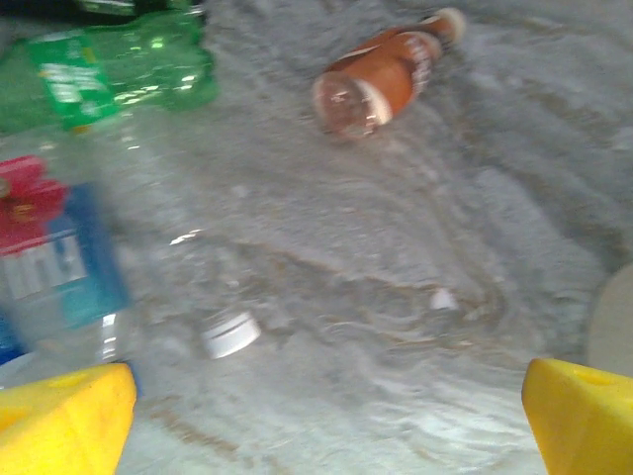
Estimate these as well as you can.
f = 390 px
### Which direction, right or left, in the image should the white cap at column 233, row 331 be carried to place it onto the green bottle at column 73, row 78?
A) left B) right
A)

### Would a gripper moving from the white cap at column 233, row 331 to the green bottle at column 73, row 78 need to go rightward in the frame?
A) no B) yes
A)

